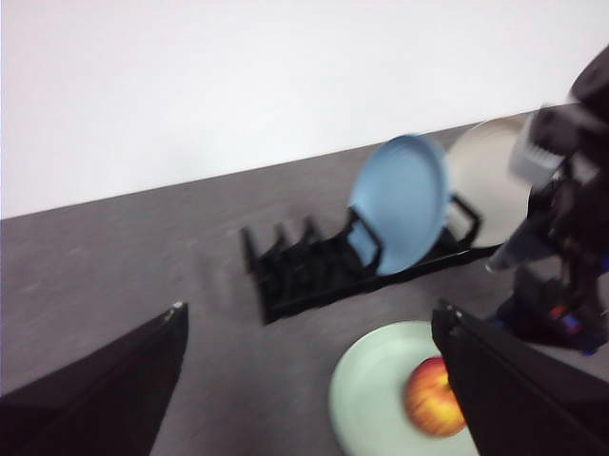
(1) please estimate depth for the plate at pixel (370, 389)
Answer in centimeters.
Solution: The plate at pixel (370, 389) sits about 48.9 cm away.
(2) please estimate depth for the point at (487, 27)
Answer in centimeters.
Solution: The point at (487, 27) sits about 89.1 cm away.
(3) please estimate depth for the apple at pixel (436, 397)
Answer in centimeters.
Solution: The apple at pixel (436, 397) sits about 43.4 cm away.
